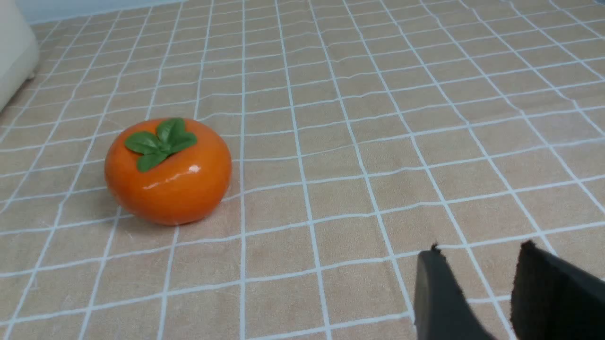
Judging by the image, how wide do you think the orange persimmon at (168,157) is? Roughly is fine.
About 8 centimetres
